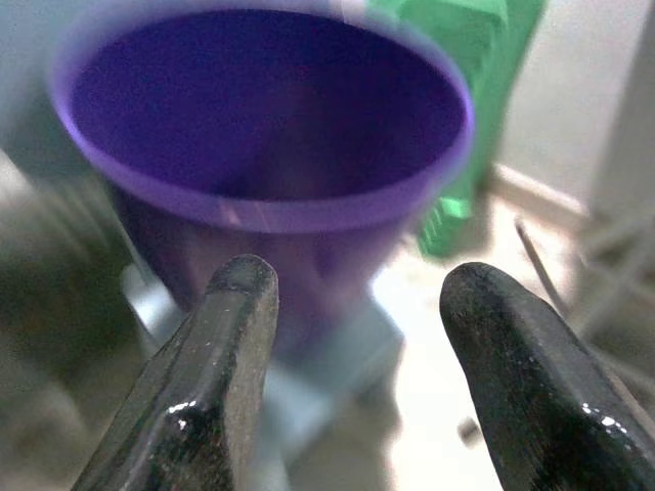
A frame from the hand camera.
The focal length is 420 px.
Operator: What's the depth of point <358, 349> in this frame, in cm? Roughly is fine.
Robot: About 50 centimetres.
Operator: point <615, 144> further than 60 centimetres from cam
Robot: Yes.
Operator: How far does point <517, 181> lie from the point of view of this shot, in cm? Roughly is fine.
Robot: About 105 centimetres.
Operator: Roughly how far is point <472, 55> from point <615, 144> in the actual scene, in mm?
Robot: About 471 millimetres.
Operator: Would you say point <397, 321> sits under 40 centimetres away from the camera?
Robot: No.
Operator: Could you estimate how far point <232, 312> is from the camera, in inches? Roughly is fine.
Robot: About 3 inches.
